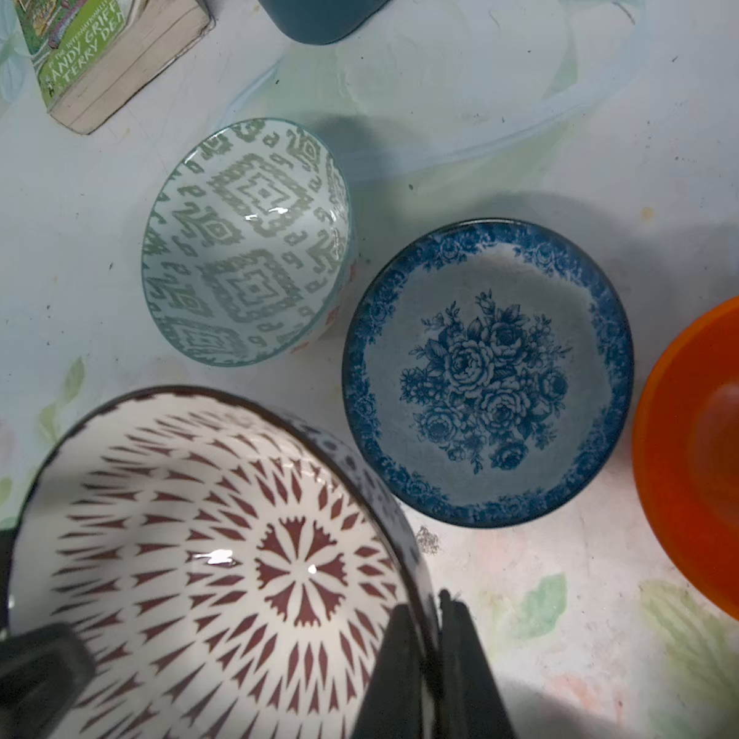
Depth to the blue-white floral bowl @ [489, 358], please. Tell me briefly.
Around 8 in.

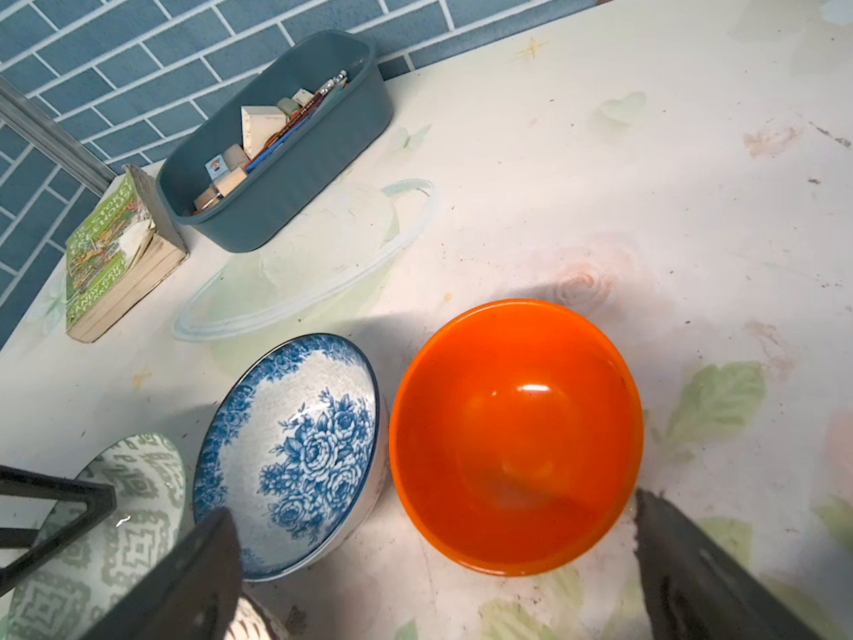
Depth to the blue-white floral bowl @ [293, 465], please. Tell me briefly.
Around 11 in.

